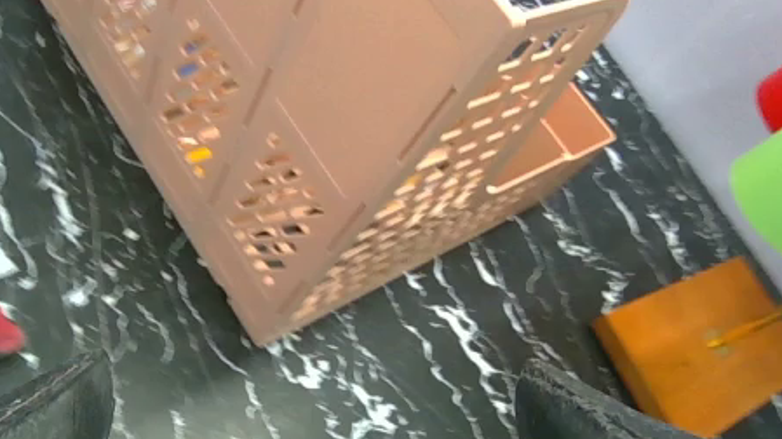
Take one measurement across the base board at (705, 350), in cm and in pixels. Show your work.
Real size ≈ 11.8 cm
Edges: (664, 289), (747, 414)
Size in pixels = √((747 - 664)² + (414 - 289)²) = 150 px
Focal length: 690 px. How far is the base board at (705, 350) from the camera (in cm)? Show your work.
Distance = focal length · real size / size in pixels = 690 · 11.8 / 150 = 54.3 cm
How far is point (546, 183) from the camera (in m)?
0.53
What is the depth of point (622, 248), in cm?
61.2
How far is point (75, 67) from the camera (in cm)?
47.6
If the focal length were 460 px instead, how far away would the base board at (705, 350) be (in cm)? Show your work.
Distance = focal length · real size / size in pixels = 460 · 11.8 / 150 = 36.2 cm
